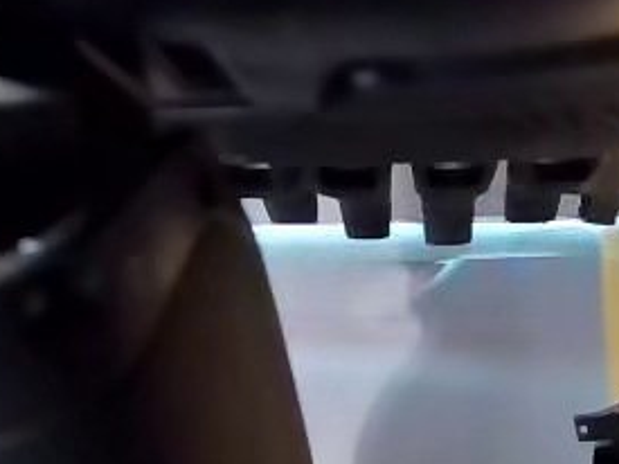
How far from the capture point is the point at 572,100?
65 mm

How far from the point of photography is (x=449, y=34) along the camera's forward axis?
0.06 metres

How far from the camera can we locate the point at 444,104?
66mm

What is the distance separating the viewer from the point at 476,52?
2.28 inches

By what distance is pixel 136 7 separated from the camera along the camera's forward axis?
5.5cm

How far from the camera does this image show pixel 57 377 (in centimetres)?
4.6

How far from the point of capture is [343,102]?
0.07m

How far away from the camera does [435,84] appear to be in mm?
62

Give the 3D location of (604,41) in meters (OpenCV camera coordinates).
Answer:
(0.024, -0.016, 0.057)

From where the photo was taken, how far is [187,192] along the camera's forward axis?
0.07m

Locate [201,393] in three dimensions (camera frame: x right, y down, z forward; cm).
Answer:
(-1.0, 1.5, 6.1)

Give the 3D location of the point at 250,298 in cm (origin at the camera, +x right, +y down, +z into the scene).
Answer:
(-0.6, 0.8, 7.5)

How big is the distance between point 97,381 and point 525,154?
55 mm
